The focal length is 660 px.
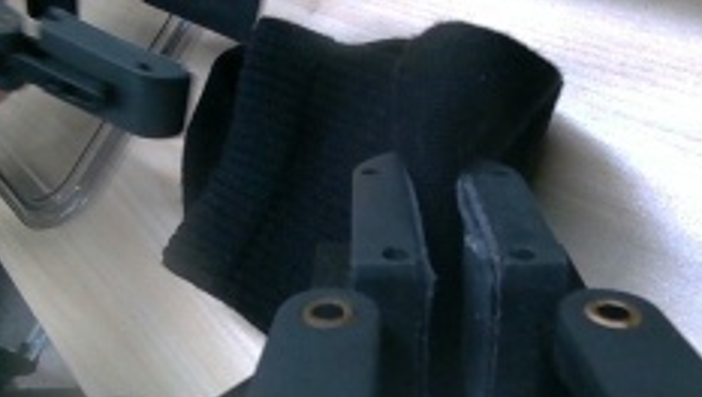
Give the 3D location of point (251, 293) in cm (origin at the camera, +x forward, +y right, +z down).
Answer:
(17.5, -2.6, 2.5)

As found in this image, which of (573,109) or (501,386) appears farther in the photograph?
(573,109)

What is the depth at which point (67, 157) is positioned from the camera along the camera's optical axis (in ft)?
0.921

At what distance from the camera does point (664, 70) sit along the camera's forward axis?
14.2cm

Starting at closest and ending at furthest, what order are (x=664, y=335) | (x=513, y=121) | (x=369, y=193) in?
(x=664, y=335) → (x=369, y=193) → (x=513, y=121)

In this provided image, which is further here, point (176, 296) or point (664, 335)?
point (176, 296)

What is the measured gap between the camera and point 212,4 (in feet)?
0.662

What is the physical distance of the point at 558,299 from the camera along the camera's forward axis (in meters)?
0.077

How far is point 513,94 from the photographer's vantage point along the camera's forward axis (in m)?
0.117

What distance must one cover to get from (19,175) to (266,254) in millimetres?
178

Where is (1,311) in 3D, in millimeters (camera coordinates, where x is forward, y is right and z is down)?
(1463, -762, 245)

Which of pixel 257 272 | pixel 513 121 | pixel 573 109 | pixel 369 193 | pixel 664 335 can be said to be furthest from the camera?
pixel 257 272

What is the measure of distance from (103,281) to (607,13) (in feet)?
0.613

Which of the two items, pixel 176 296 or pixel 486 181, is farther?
pixel 176 296

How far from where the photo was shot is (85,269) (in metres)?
0.246

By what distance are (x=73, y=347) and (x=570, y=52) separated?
0.190 meters

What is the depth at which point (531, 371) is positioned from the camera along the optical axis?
0.265ft

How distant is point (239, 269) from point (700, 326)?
0.361ft

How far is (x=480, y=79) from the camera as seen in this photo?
11.5 centimetres

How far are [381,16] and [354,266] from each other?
0.141m

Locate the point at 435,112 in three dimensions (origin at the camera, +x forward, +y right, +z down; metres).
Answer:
(0.115, 0.015, -0.015)

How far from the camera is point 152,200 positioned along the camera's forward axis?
0.238m

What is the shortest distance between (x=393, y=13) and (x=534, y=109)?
0.087 m
